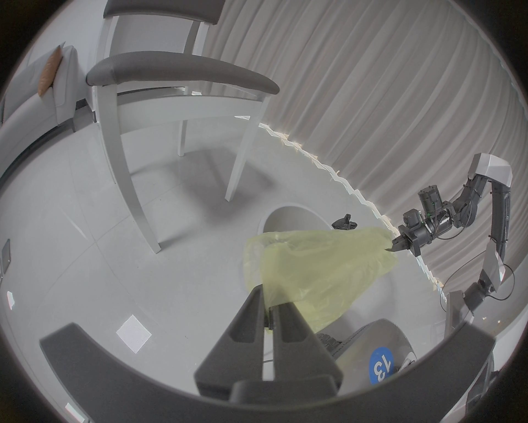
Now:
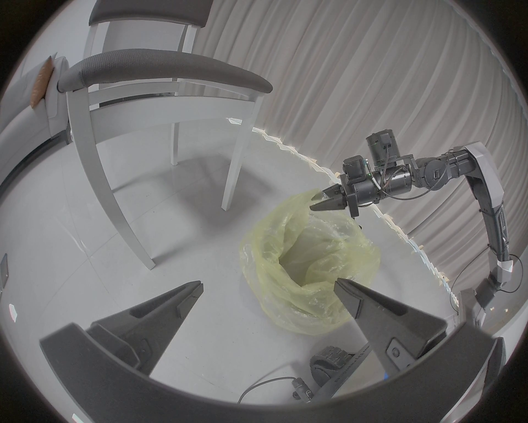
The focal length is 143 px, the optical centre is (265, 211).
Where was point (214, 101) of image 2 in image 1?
[226, 101]
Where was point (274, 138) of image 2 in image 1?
[278, 134]
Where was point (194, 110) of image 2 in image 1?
[207, 108]
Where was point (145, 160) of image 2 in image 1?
[153, 150]
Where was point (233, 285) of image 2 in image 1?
[233, 271]
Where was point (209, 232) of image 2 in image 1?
[213, 221]
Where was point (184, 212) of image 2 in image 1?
[189, 201]
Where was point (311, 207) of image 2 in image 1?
moved
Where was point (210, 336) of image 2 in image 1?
[209, 318]
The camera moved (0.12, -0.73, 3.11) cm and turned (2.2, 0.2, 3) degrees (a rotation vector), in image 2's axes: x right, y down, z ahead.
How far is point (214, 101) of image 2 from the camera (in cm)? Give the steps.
Same point in image 1: (226, 101)
Lens distortion: too large to triangulate
Estimated depth ~ 19.9 cm
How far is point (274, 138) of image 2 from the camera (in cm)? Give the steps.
Same point in image 1: (278, 134)
Lens distortion: too large to triangulate
Estimated depth ~ 130.3 cm
